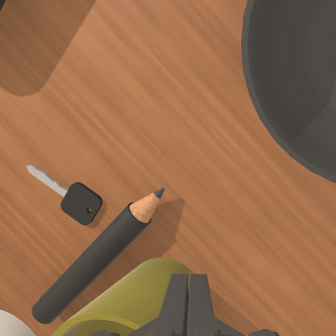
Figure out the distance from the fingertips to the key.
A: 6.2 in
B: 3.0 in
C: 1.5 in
A: 6.2 in
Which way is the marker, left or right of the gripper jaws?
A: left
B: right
A: left
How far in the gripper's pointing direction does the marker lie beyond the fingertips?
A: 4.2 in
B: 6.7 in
A: 4.2 in
